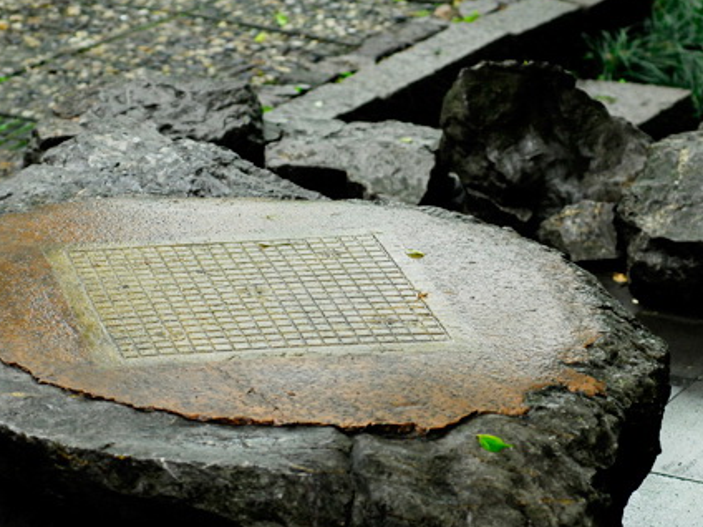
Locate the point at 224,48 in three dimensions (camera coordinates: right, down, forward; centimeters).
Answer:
(-60, -101, 680)

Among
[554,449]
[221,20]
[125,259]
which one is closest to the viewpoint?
[554,449]

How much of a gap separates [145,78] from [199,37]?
167 cm

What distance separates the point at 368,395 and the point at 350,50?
4.11 meters

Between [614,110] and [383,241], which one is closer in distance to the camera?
[383,241]

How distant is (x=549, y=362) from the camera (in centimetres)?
299

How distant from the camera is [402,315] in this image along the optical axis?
10.5 ft

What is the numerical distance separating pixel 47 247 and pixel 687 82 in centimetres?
418

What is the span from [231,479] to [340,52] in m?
4.37

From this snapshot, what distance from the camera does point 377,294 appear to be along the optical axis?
3285mm

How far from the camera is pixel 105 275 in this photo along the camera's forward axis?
3.35 metres

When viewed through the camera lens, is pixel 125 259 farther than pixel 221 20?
No

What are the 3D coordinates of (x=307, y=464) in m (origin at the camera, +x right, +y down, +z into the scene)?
(-0.08, 0.36, 2.62)

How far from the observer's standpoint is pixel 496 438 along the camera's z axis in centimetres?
274

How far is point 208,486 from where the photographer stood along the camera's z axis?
8.50 feet

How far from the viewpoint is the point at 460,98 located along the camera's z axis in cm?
515

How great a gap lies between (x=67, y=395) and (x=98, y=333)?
0.28 meters

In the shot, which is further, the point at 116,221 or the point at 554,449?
the point at 116,221

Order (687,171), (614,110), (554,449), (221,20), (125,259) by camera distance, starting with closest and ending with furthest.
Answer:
(554,449)
(125,259)
(687,171)
(614,110)
(221,20)

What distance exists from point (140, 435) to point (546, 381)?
2.70 ft

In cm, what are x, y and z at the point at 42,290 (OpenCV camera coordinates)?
(-69, 6, 325)

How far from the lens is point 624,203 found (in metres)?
4.79

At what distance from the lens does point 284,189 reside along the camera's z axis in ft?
13.7
